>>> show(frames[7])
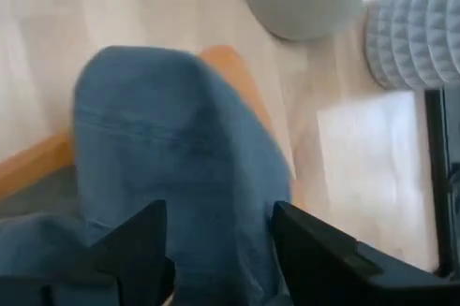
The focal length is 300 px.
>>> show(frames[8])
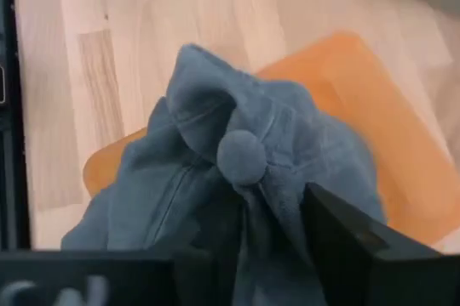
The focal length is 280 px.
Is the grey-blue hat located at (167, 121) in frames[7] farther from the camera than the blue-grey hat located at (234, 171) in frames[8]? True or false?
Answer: true
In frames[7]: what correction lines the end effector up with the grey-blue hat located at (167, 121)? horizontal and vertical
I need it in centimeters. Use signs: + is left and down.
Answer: +2.2, -2.7
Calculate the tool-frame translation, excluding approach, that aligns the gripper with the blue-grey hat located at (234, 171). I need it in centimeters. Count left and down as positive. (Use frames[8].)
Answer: +1.5, -1.9
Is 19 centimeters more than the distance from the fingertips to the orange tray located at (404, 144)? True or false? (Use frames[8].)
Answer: false
